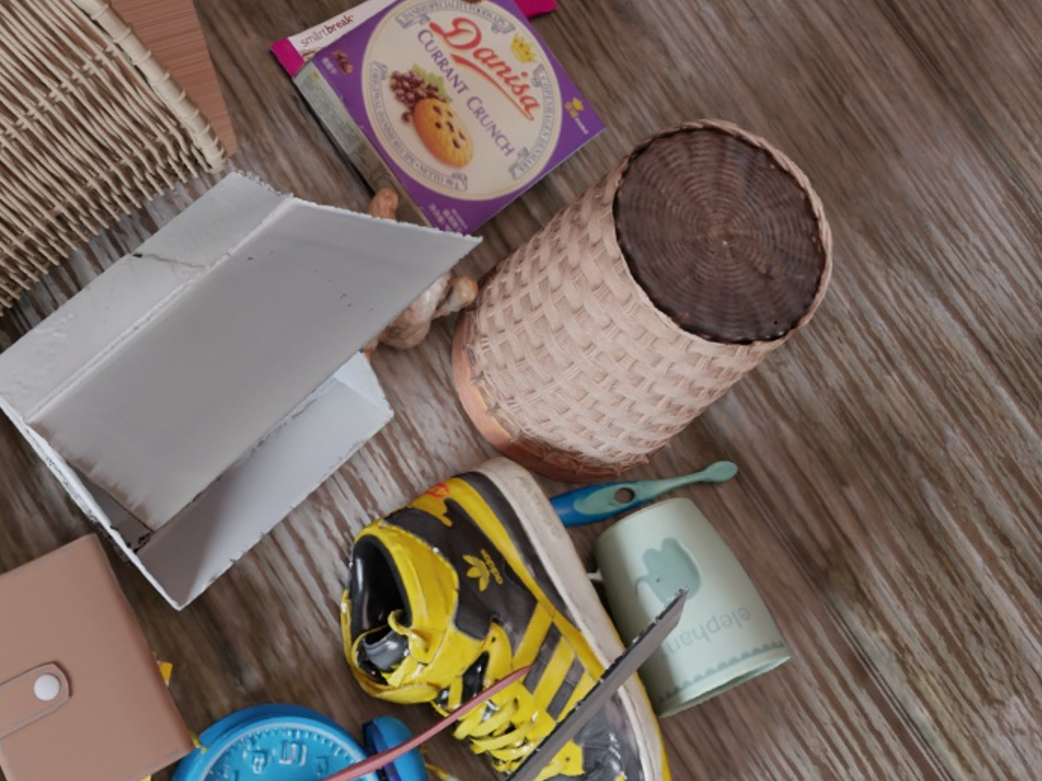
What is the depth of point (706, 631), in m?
0.742
